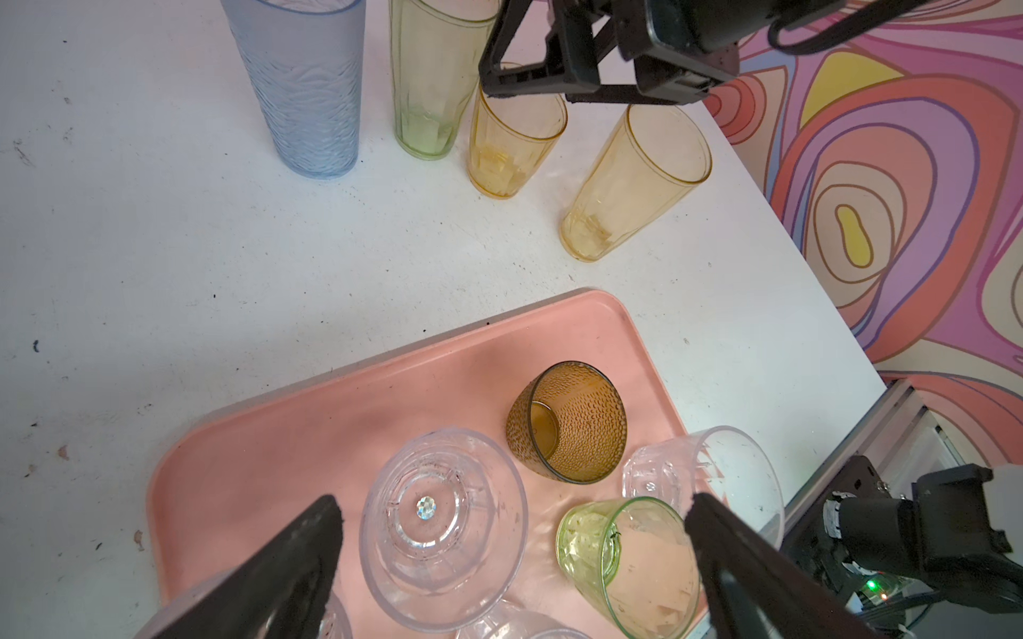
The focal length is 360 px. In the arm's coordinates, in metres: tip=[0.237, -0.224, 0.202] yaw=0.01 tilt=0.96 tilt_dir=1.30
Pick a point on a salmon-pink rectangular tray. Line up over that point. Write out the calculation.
Salmon-pink rectangular tray: at (307, 444)
Spot straight below the gripper: (414, 506)
Gap right in the picture ≈ -0.075 m
Gap up in the picture ≈ 0.036 m
Picture right, in the arm's axes = (cos(yaw), sin(yaw)) = (cos(0.01), sin(0.01)) = (1.000, 0.010)
Picture up, in the arm's axes = (-sin(yaw), cos(yaw)) = (-0.010, 1.000)
Move = gap right × picture right + gap up × picture up = -0.075 × (1.000, 0.010) + 0.036 × (-0.010, 1.000) = (-0.075, 0.035) m
Target = tip + move = (0.237, -0.224) + (-0.075, 0.035) = (0.162, -0.189) m
Length of the move = √((-0.075)² + 0.035²) = 0.083 m
Lined up before the move (within 0.02 m)? 0.083 ≥ 0.02, so no
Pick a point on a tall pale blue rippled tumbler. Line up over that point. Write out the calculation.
Tall pale blue rippled tumbler: at (300, 38)
Spot straight below the gripper: (414, 506)
Gap right in the picture ≈ -0.107 m
Gap up in the picture ≈ 0.231 m
Picture right, in the arm's axes = (cos(yaw), sin(yaw)) = (cos(0.01), sin(0.01)) = (1.000, 0.010)
Picture up, in the arm's axes = (-sin(yaw), cos(yaw)) = (-0.010, 1.000)
Move = gap right × picture right + gap up × picture up = -0.107 × (1.000, 0.010) + 0.231 × (-0.010, 1.000) = (-0.109, 0.230) m
Target = tip + move = (0.237, -0.224) + (-0.109, 0.230) = (0.128, 0.006) m
Length of the move = √((-0.109)² + 0.230²) = 0.255 m
Lined up before the move (within 0.02 m)? 0.255 ≥ 0.02, so no
